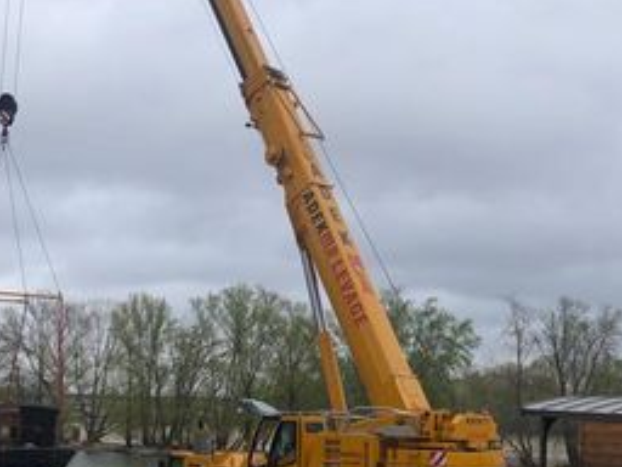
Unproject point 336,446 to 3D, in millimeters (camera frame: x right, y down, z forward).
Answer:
(395, 3243, 18706)

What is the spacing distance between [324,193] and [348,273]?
1.52m

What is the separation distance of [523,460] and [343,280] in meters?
56.2

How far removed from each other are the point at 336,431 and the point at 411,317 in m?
60.5

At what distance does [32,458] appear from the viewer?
112 ft

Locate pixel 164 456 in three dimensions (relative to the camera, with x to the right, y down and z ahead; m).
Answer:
(-2.77, 4.19, 23.25)

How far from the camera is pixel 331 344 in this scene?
2131 centimetres

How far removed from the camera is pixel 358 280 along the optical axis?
19.7 m

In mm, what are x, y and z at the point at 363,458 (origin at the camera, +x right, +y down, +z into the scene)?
(780, 3331, 18164)

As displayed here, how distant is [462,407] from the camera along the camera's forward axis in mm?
79466

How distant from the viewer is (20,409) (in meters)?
35.1

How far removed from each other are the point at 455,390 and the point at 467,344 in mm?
3296

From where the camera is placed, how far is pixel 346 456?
60.5 ft

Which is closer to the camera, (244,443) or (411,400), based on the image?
(411,400)

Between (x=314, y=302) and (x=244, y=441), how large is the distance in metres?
3.72

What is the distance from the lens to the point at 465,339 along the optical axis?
78998 mm

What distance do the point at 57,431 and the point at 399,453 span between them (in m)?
19.9

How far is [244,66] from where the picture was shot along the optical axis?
22.0 m

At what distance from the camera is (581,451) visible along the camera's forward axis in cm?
1592

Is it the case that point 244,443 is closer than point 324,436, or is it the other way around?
point 324,436
